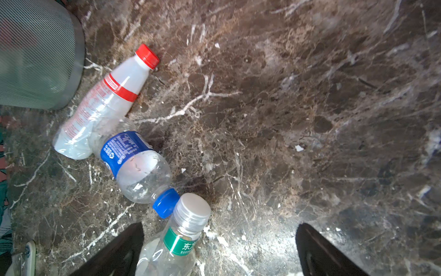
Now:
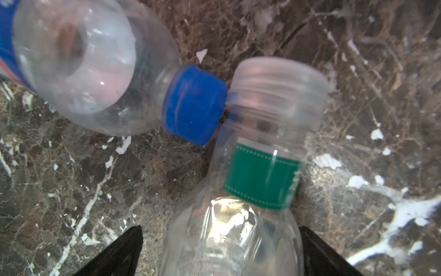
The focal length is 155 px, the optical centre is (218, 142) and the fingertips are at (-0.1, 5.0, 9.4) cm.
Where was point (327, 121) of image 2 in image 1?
[225, 222]
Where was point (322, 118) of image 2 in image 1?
[223, 220]
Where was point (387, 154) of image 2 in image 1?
[246, 249]
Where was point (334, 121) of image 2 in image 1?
[228, 224]
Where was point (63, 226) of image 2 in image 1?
[105, 220]
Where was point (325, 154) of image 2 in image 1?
[222, 237]
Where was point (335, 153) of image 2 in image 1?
[226, 238]
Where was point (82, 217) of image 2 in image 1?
[115, 219]
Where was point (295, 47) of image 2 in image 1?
[218, 184]
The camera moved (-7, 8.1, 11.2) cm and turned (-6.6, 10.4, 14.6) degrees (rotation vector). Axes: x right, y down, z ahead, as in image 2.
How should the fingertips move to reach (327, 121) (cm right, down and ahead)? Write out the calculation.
Match in image 1: (225, 222)
Lens distortion: small
With the camera's turn undone = (225, 222) rotated by (6.6, -10.4, -14.6) degrees = (214, 200)
Disparity in x = 214 − 327 = -113 px
Pixels from centre = 214 − 218 = -4 px
Depth = (focal length × move right − pixels from centre × move ahead) / disparity = (155 × (-7) − (-4) × 11.2) / (-113) = (-1085 − (-44.8)) / (-113) = -1040.2 / (-113) = 9.2 cm
Right of the camera = (x − centre x) × depth / focal length = (327 − 218) × 9.2 / 155 = 6.5 cm
Down from the camera = (y − centre y) × depth / focal length = (121 − 142) × 9.2 / 155 = -1.2 cm
Offset = (right, down, depth) − fingertips = (6.5, -1.2, 9.2) − (-0.1, 5.0, 9.4) = (6.6, -6.2, -0.2) cm
Between the fingers? no
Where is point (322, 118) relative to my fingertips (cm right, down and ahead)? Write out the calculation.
Match in image 1: (223, 220)
Lens distortion: small
With the camera's turn undone = (223, 220) rotated by (6.6, -10.4, -14.6) degrees = (212, 199)
Disparity in x = 212 − 322 = -110 px
Pixels from centre = 212 − 218 = -6 px
Depth = (focal length × move right − pixels from centre × move ahead) / disparity = (155 × (-7) − (-6) × 11.2) / (-110) = (-1085 − (-67.2)) / (-110) = -1017.8 / (-110) = 9.3 cm
Right of the camera = (x − centre x) × depth / focal length = (322 − 218) × 9.3 / 155 = 6.2 cm
Down from the camera = (y − centre y) × depth / focal length = (118 − 142) × 9.3 / 155 = -1.4 cm
Offset = (right, down, depth) − fingertips = (6.2, -1.4, 9.3) − (-0.1, 5.0, 9.4) = (6.3, -6.4, -0.1) cm
Between the fingers? no
